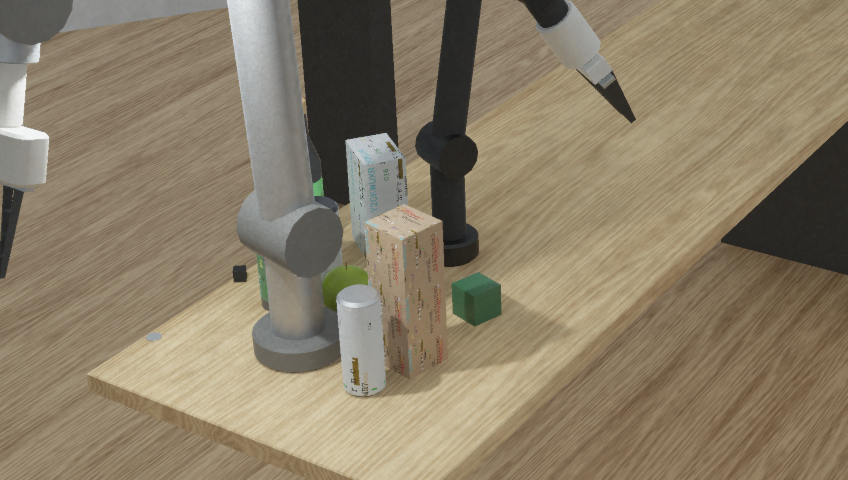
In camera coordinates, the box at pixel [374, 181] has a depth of 2.22 m.
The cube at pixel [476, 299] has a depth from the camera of 2.10 m.
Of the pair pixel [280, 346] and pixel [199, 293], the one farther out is pixel [199, 293].
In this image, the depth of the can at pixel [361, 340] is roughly 1.94 m.
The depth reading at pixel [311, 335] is 2.04 m.
